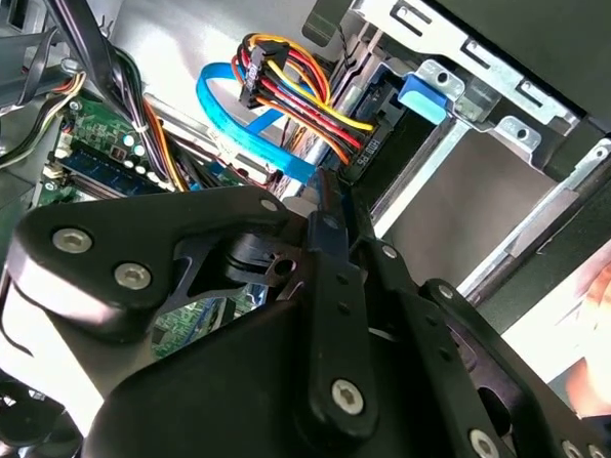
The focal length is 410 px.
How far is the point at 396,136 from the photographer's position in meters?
0.15

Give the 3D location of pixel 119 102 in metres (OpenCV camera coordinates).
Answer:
(-0.104, -0.070, 0.224)

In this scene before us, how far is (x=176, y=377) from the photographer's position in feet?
0.21

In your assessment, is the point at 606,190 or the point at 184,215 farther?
the point at 606,190

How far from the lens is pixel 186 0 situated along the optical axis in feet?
0.86

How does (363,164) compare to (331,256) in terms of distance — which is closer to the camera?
(331,256)

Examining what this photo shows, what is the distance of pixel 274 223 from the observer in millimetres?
111

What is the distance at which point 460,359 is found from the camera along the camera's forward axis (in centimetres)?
8.7

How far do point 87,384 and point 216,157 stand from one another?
0.20 meters

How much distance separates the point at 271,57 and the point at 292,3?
14.8 centimetres

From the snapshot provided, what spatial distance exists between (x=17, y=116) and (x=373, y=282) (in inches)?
12.27

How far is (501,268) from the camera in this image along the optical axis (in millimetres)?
156

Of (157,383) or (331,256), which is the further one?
(331,256)

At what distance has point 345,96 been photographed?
0.507 ft

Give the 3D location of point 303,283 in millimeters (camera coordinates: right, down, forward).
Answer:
(0, 13, 96)

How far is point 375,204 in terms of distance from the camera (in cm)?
16.4

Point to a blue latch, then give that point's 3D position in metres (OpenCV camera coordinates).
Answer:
(426, 94), at (0.040, -0.044, 0.132)

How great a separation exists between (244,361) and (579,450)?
0.237ft
